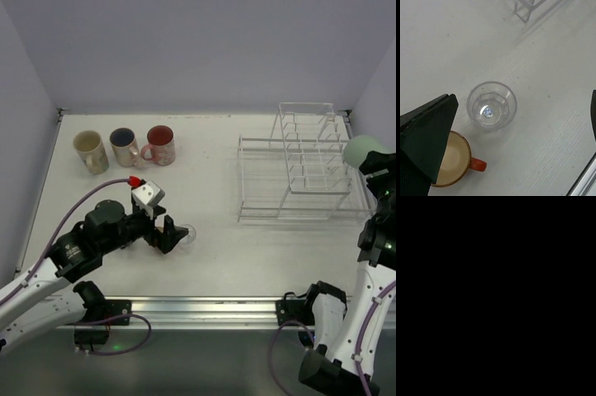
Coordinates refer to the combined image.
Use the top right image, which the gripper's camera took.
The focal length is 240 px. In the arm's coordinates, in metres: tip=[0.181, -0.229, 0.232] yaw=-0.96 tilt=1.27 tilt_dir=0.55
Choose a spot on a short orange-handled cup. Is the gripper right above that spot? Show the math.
Short orange-handled cup: pixel (454, 158)
Going straight down, the gripper lands at: (497, 148)
Error right in the image ≈ -0.055 m
Error up in the image ≈ -0.019 m
Image right, in the arm's axes = (cos(yaw), sin(yaw)) = (cos(-0.96), sin(-0.96)) = (0.574, -0.819)
Image up, in the arm's axes = (-sin(yaw), cos(yaw)) = (0.819, 0.574)
Move = error right * image right + error up * image up = -0.055 * (0.574, -0.819) + (-0.019) * (0.819, 0.574) = (-0.047, 0.034) m
New position = tip + move = (0.181, -0.229) + (-0.047, 0.034) = (0.134, -0.195) m
Length of the move = sqrt((-0.047)^2 + 0.034^2) = 0.058 m
Lined up (within 0.02 m)? 0.058 >= 0.02, so no
